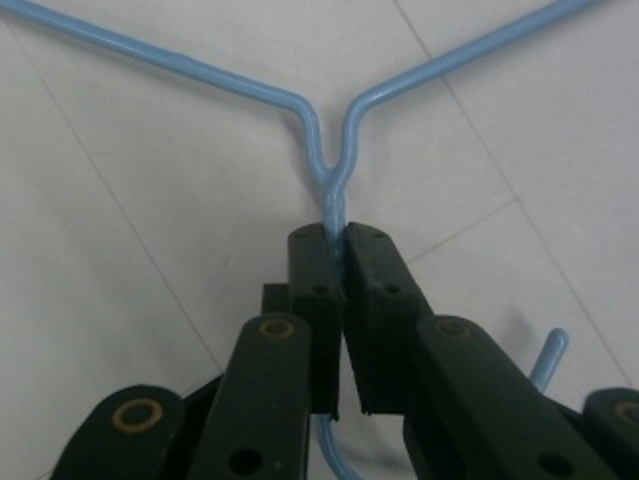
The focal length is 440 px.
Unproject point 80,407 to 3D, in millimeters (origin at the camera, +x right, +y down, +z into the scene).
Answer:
(-69, 48, 121)

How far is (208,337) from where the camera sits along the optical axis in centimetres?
11.9

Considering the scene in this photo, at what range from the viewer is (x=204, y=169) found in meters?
0.12

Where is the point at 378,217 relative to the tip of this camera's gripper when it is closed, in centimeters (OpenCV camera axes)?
(1.3, -1.2, 0.4)

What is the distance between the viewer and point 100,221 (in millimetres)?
117

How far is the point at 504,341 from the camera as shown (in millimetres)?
118

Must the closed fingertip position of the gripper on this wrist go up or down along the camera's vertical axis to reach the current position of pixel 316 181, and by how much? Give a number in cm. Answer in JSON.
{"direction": "up", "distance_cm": 2.2}

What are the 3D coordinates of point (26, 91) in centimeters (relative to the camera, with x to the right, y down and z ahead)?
(-8.1, -4.1, 11.5)

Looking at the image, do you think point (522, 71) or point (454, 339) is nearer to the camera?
point (454, 339)

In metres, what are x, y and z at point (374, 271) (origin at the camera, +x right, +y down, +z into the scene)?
(0.010, 0.006, 0.078)

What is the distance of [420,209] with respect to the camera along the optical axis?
0.12 meters

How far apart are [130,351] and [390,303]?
0.275 feet

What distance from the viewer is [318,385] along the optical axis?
73 millimetres

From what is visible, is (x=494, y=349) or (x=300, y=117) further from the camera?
(x=300, y=117)

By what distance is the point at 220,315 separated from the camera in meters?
0.12

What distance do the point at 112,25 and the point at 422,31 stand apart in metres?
0.08

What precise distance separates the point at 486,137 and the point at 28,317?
0.14 meters

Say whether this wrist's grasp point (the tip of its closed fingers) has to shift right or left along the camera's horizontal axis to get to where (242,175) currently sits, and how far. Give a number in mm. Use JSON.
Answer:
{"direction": "left", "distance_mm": 23}

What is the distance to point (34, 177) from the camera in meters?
0.12

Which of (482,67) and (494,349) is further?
(482,67)

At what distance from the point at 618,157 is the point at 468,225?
0.04 meters

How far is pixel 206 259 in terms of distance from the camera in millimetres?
118

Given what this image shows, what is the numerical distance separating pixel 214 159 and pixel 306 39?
0.04m

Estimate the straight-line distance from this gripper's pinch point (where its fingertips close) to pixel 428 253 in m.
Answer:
0.03
